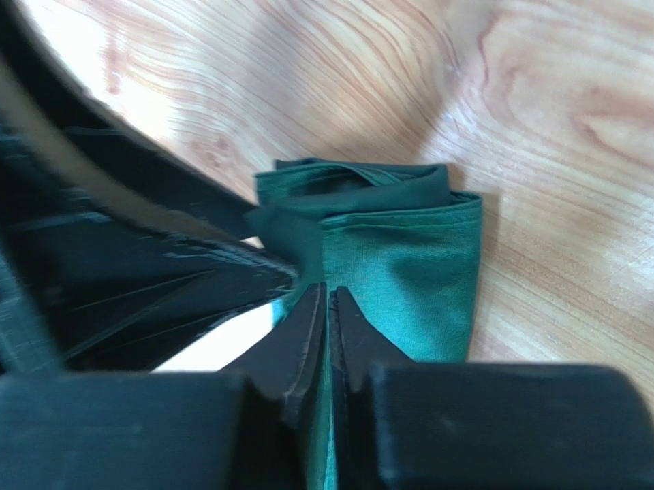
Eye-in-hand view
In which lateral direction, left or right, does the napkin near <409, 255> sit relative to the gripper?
right

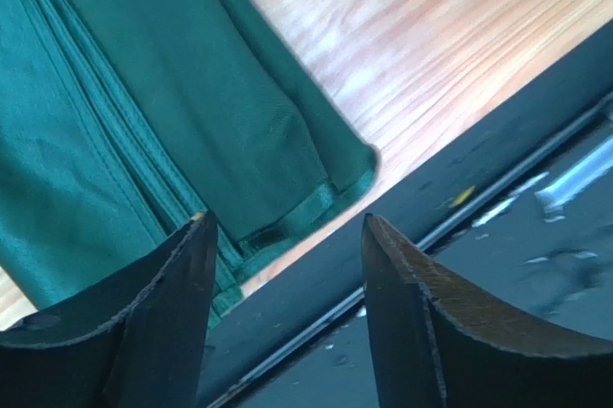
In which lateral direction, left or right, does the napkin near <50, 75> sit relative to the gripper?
left

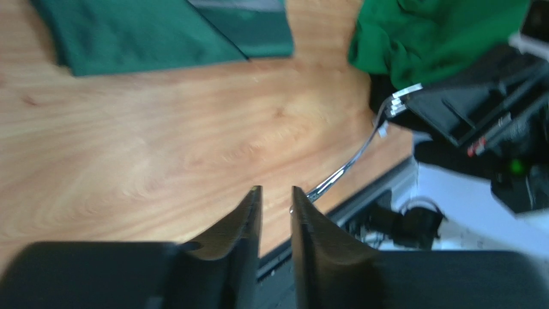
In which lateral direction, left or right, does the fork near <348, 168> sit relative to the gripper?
right

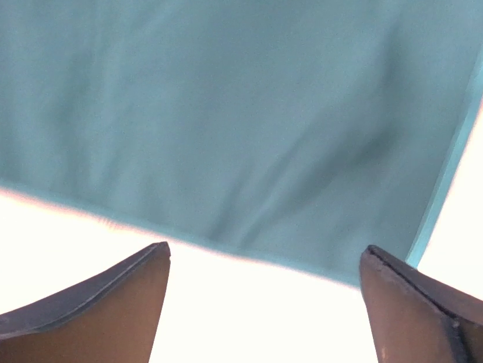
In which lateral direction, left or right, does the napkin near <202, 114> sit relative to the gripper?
left

